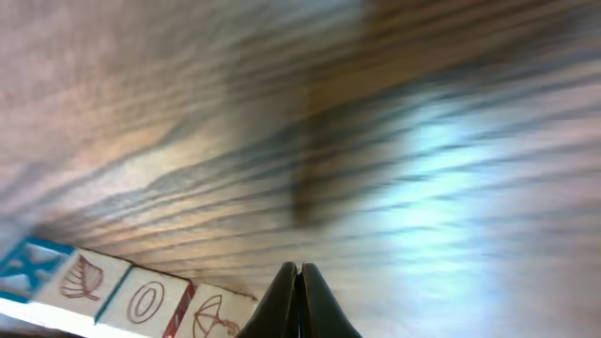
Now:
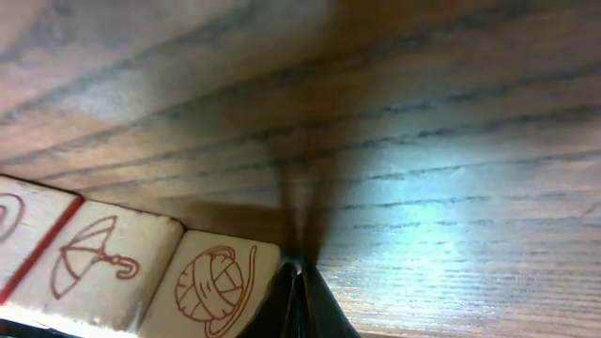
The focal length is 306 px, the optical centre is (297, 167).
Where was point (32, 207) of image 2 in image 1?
[168, 289]
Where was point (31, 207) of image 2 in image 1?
[168, 289]
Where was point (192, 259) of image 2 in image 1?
hidden
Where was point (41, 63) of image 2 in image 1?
[199, 232]
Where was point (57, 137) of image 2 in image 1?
[191, 256]
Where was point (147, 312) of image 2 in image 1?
out of view
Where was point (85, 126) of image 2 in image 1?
[209, 253]
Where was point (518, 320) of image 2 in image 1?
out of view
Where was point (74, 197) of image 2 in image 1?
[188, 282]
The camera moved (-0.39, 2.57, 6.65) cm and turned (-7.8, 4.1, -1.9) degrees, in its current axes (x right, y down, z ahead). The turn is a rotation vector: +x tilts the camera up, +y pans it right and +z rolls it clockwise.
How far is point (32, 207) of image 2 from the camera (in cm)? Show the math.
Match in image 1: (168, 289)
Lens distortion: small
Corrected for the turn = (168, 289) rotated by (7.8, -4.1, 1.9) degrees = (144, 242)
Disparity in x = 144 − 32 = 112 px
Pixels from centre = 144 − 297 = -153 px
Depth = (focal length × move right − pixels from centre × move ahead) / disparity = (306 × (-0.39) − (-153) × 6.65) / 112 = (-119.34 − (-1017.45)) / 112 = 898.11 / 112 = 8.0 cm
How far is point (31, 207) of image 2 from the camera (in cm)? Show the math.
Match in image 1: (168, 289)
Lens distortion: small
Corrected for the turn = (168, 289) rotated by (7.8, -4.1, 1.9) degrees = (144, 242)
Disparity in x = 144 − 31 = 113 px
Pixels from centre = 144 − 297 = -153 px
Depth = (focal length × move right − pixels from centre × move ahead) / disparity = (306 × (-0.39) − (-153) × 6.65) / 113 = (-119.34 − (-1017.45)) / 113 = 898.11 / 113 = 7.9 cm
